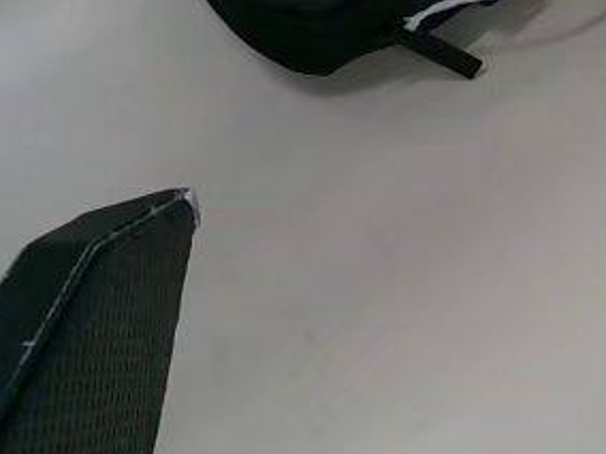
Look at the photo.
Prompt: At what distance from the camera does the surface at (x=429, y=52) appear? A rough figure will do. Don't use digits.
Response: Twenty-six centimetres.

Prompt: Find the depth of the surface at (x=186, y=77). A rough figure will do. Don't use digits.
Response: Twenty-nine centimetres.

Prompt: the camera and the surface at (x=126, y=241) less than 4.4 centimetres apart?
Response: No.

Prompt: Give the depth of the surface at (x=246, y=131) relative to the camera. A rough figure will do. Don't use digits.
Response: Twenty-seven centimetres.

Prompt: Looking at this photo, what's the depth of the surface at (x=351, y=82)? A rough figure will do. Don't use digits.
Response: Twenty-seven centimetres.

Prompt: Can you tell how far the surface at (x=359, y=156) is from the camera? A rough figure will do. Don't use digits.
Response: Twenty-six centimetres.

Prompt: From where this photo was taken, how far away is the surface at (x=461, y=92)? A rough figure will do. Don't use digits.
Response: Twenty-six centimetres.

